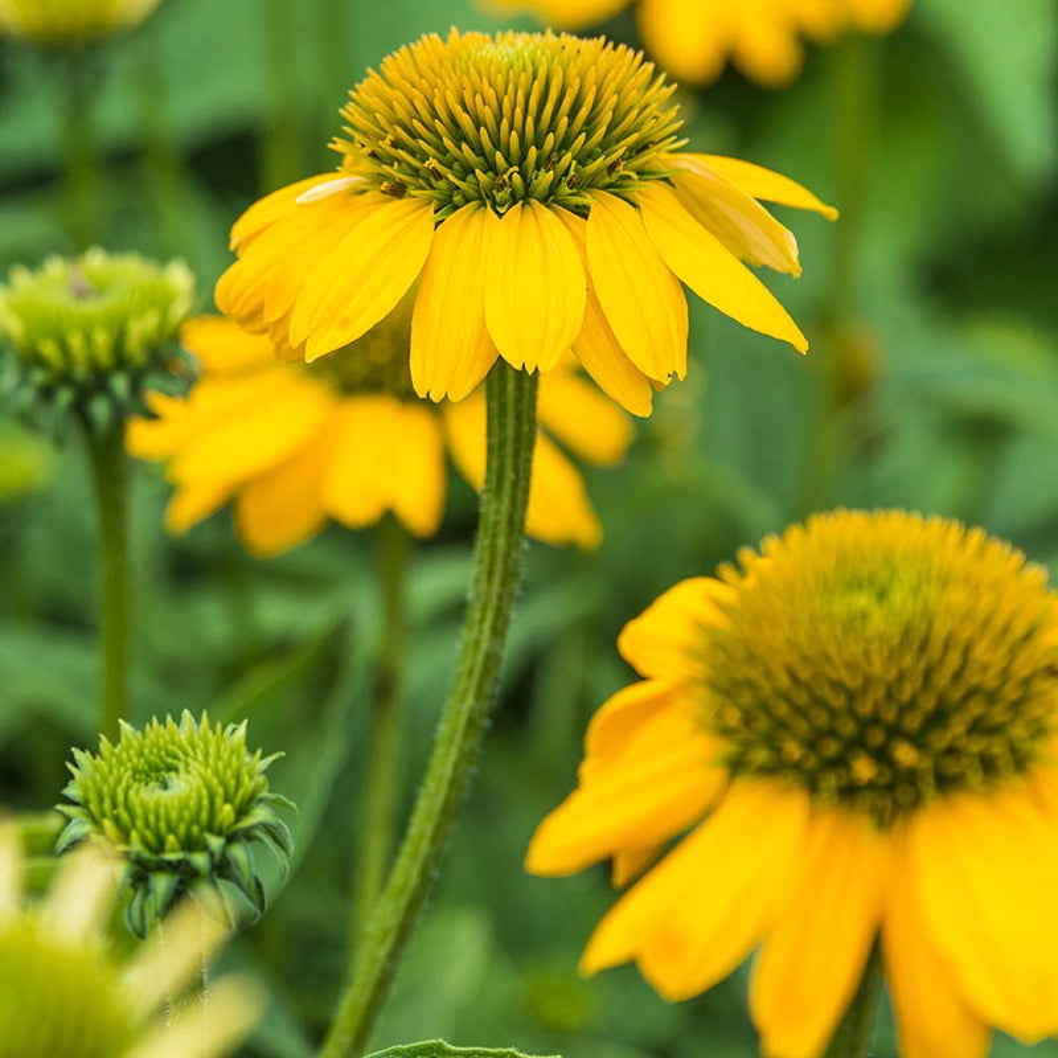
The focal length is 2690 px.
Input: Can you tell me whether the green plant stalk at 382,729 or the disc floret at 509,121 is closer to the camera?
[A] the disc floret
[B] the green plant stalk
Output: [A] the disc floret
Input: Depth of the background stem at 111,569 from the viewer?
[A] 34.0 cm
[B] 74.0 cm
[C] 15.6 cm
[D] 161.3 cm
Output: [A] 34.0 cm
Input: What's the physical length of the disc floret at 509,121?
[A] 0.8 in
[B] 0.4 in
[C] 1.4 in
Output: [C] 1.4 in
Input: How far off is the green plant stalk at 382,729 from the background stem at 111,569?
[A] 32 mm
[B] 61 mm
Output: [B] 61 mm
